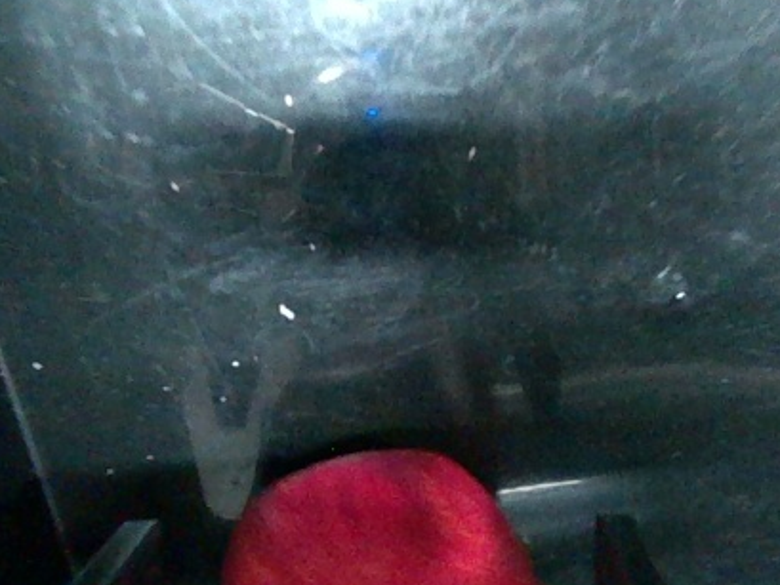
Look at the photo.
How big is the gap between the gripper tips and the red apple seen at column 382, row 582 (mm)? Format: JSON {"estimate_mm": 33}
